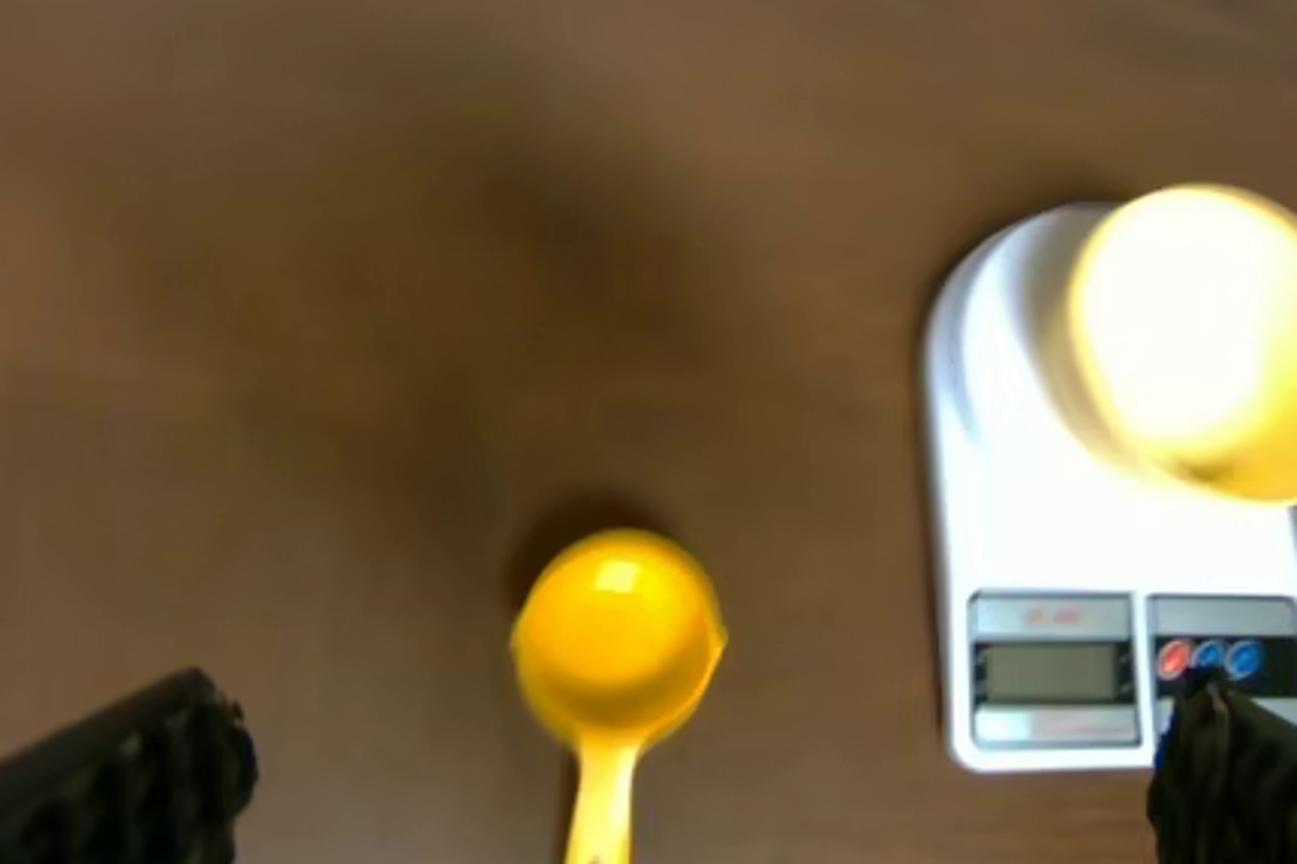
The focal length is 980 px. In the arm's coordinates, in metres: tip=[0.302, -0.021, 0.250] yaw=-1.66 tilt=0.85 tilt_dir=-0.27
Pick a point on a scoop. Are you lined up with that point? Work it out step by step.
Scoop: at (618, 654)
Going straight down, the gripper lands at: (554, 766)
Gap right in the picture ≈ 0.018 m
Gap up in the picture ≈ 0.035 m
Picture right, in the arm's axes = (cos(yaw), sin(yaw)) = (cos(-1.66), sin(-1.66)) = (-0.089, -0.996)
Picture up, in the arm's axes = (-sin(yaw), cos(yaw)) = (0.996, -0.089)
Move = gap right · picture right + gap up · picture up = 0.018 · (-0.089, -0.996) + 0.035 · (0.996, -0.089) = (0.033, -0.021) m
Goal = tip + move = (0.302, -0.021) + (0.033, -0.021) = (0.335, -0.042) m
Distance to move = √(0.033² + (-0.021)²) = 0.039 m
Lined up (within 0.02 m)? 0.039 ≥ 0.02, so no
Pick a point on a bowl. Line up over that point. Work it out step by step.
Bowl: at (1223, 347)
Going straight down, the gripper lands at: (554, 766)
Gap right in the picture ≈ 0.249 m
Gap up in the picture ≈ 0.158 m
Picture right, in the arm's axes = (cos(yaw), sin(yaw)) = (cos(-1.66), sin(-1.66)) = (-0.089, -0.996)
Picture up, in the arm's axes = (-sin(yaw), cos(yaw)) = (0.996, -0.089)
Move = gap right · picture right + gap up · picture up = 0.249 · (-0.089, -0.996) + 0.158 · (0.996, -0.089) = (0.135, -0.262) m
Goal = tip + move = (0.302, -0.021) + (0.135, -0.262) = (0.437, -0.283) m
Distance to move = √(0.135² + (-0.262)²) = 0.295 m
Lined up before the move (within 0.02 m)? 0.295 ≥ 0.02, so no
